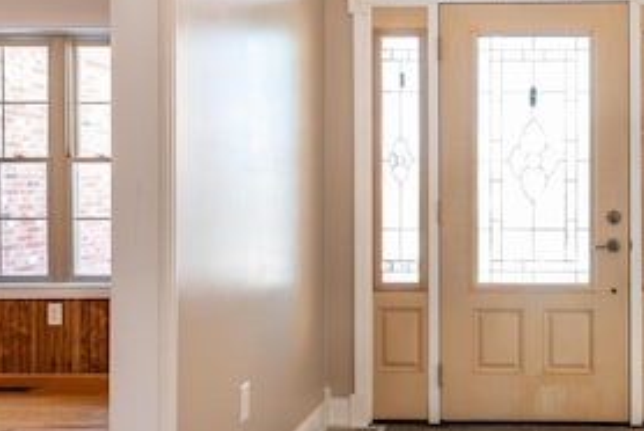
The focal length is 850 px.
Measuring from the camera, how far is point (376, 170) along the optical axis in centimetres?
443

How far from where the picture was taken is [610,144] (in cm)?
417

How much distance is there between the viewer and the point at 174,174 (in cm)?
246

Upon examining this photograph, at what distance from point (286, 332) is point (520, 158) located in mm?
1525

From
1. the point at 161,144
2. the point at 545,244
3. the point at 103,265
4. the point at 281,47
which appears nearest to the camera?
the point at 161,144

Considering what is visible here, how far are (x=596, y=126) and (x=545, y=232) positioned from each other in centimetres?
61

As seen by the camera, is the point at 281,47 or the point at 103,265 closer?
the point at 281,47

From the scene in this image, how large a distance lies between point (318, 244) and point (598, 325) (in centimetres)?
149

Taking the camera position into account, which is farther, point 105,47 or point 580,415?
point 105,47

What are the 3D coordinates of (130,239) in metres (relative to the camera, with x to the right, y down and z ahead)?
(-0.50, 0.06, 2.39)

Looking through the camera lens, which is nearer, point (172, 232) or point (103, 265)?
point (172, 232)

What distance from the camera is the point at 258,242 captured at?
3.31 m

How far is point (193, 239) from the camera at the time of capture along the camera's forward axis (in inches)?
104

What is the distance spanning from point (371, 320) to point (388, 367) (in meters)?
0.26

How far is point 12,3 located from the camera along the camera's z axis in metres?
5.75

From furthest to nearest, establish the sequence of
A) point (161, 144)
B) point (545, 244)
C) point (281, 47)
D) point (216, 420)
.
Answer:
point (545, 244), point (281, 47), point (216, 420), point (161, 144)

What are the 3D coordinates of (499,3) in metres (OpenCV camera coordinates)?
(0.91, -1.10, 4.28)

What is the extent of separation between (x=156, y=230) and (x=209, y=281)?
0.44m

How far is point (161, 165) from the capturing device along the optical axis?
241cm

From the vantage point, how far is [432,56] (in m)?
4.35

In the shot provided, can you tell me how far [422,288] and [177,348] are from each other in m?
2.11

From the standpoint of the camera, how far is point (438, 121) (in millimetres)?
4349

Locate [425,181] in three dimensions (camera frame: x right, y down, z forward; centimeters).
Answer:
(54, -18, 439)
